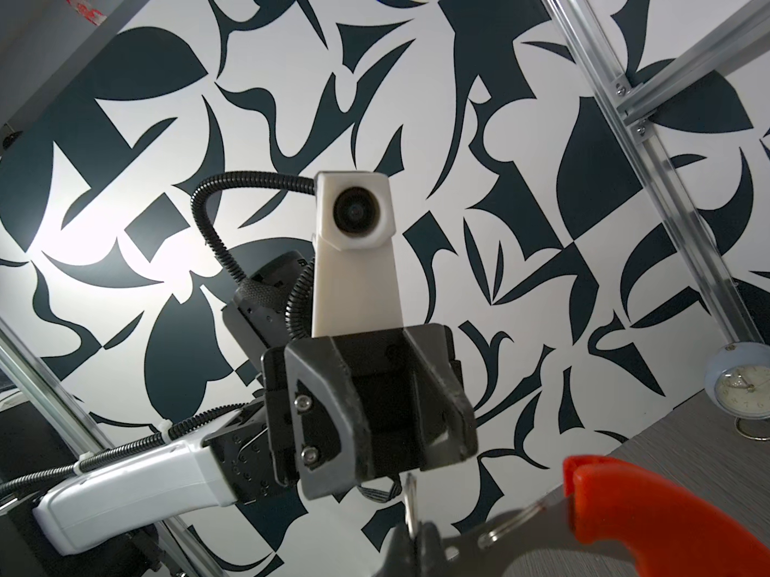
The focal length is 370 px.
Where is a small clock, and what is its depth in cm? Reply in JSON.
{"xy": [750, 375], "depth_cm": 43.6}
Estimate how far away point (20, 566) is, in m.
0.299
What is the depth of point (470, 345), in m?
0.634
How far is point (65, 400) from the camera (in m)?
0.654
